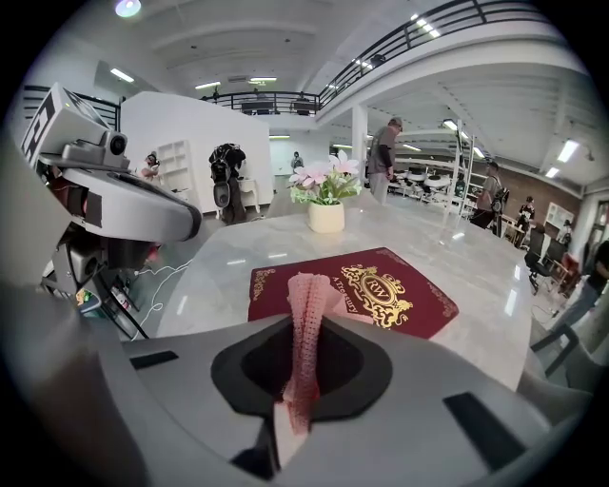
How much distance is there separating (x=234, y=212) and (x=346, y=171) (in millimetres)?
3156

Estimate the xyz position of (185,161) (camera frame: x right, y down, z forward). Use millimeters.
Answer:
(-2828, -1878, 2448)

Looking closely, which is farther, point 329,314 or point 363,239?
point 363,239

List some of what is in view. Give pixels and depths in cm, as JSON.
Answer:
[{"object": "book", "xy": [390, 295], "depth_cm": 14.3}, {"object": "cloth", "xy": [309, 295], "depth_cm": 9.2}]

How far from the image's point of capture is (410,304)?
0.13m

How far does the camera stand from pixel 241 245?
0.34m

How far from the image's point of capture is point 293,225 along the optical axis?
17.70 inches

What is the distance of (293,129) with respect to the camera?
4.05 metres

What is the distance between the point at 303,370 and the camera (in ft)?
0.26

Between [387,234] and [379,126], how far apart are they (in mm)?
5266

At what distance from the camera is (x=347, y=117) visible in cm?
304.0

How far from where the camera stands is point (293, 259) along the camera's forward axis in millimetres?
289

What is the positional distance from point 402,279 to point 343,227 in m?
0.25

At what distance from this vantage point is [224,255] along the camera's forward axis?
0.30 meters

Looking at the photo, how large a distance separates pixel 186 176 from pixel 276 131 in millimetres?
3152

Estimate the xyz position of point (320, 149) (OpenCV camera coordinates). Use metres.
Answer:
(0.454, -3.291, 4.568)

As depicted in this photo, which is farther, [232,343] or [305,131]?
[305,131]

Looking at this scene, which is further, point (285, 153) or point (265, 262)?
point (285, 153)
